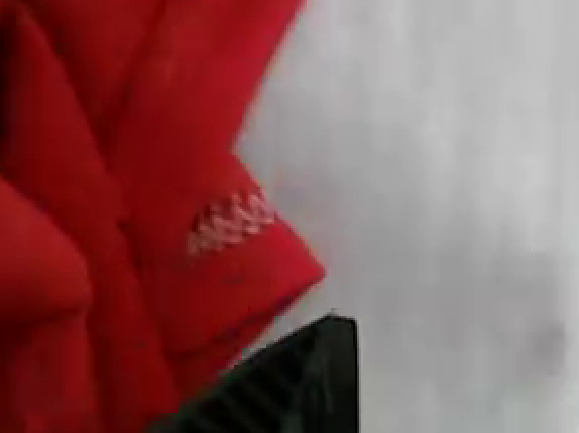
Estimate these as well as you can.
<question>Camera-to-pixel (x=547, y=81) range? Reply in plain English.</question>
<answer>In camera coordinates, pixel (x=547, y=81) has a depth of 12.9cm.</answer>
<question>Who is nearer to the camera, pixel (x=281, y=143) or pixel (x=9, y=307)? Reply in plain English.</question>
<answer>Of pixel (x=281, y=143) and pixel (x=9, y=307), the camera is closer to pixel (x=9, y=307).</answer>
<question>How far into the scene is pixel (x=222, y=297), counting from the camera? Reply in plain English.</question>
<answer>The depth at pixel (x=222, y=297) is 13.6cm.</answer>
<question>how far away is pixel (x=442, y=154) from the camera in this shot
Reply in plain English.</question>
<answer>Seen from the camera, pixel (x=442, y=154) lies at a depth of 13.5cm.</answer>
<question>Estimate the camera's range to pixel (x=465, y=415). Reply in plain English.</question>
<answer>From the look of it, pixel (x=465, y=415) is 13.8cm from the camera.</answer>
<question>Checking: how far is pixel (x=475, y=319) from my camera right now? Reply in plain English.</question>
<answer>The range from the camera to pixel (x=475, y=319) is 13.6cm.</answer>
